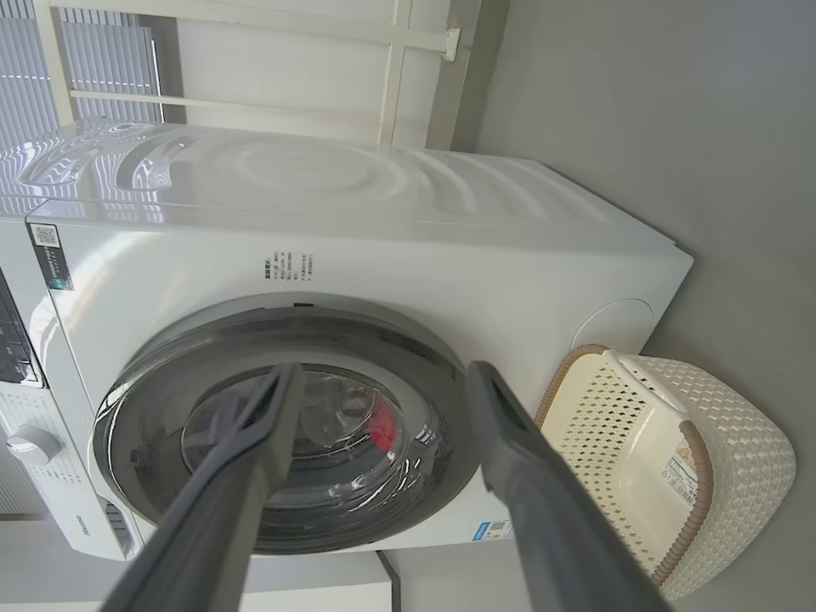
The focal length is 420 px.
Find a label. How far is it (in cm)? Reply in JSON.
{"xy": [44, 232], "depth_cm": 35.9}
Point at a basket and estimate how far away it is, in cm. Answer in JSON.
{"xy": [653, 466], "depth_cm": 54.4}
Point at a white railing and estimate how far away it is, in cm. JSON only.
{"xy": [392, 32], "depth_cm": 110.7}
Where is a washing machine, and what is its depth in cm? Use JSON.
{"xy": [154, 257], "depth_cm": 38.5}
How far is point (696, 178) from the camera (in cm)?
48.9
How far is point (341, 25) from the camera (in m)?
1.09
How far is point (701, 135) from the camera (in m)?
0.48
